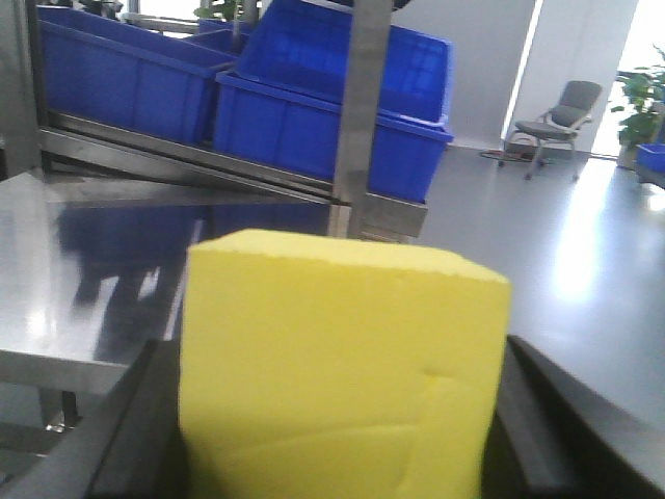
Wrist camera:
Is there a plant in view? Yes, at the right edge.
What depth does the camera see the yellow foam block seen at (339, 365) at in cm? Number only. 7.9
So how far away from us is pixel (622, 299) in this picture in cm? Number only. 249.4
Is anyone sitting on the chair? No, the chair is empty.
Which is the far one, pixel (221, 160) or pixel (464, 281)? pixel (221, 160)
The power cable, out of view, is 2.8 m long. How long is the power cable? 2.8 m
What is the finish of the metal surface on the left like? It is smooth and shiny, with blurry reflections.
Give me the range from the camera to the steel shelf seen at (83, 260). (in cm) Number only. 66.3
